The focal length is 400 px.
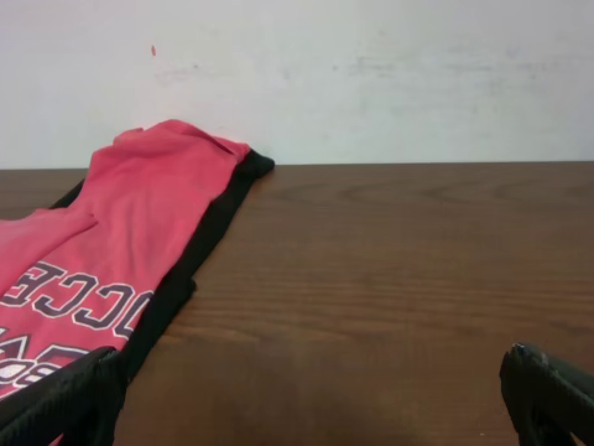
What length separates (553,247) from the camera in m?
0.416

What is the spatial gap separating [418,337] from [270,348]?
0.389 feet

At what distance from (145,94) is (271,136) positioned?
0.185 metres

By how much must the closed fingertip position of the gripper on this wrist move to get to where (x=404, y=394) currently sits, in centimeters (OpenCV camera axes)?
(7.1, 8.5, 17.9)

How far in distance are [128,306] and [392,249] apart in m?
0.258

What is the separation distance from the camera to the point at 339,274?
38.9 cm

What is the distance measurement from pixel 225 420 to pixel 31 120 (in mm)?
549

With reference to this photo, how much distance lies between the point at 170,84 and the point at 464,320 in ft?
1.575

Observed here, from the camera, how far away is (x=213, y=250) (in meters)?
0.430

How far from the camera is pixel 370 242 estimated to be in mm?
436

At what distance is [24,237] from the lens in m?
0.402

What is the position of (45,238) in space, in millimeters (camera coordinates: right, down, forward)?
(-244, 15, 399)

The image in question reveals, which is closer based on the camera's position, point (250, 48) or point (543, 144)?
point (250, 48)

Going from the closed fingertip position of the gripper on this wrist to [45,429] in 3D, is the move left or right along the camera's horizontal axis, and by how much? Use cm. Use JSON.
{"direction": "left", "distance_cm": 4.6}

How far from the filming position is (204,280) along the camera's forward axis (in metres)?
0.388

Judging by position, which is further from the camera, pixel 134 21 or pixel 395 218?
pixel 134 21

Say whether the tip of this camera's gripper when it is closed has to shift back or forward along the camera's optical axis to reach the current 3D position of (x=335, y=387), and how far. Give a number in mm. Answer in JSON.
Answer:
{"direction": "forward", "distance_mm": 186}

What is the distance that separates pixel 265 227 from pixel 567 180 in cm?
43.4

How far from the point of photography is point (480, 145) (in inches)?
23.79

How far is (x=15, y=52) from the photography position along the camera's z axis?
54.8 centimetres

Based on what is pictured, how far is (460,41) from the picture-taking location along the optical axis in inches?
20.82

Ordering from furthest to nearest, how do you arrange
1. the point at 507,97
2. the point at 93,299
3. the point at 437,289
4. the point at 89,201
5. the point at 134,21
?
the point at 507,97 → the point at 134,21 → the point at 89,201 → the point at 437,289 → the point at 93,299

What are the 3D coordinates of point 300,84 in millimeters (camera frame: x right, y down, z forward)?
(5, -193, 563)

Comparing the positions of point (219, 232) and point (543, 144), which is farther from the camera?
point (543, 144)

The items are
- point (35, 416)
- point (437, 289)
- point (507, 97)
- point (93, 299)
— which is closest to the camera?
point (35, 416)

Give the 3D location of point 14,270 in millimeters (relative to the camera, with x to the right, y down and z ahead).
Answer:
(-245, 41, 357)

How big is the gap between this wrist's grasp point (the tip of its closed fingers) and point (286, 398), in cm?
20.1
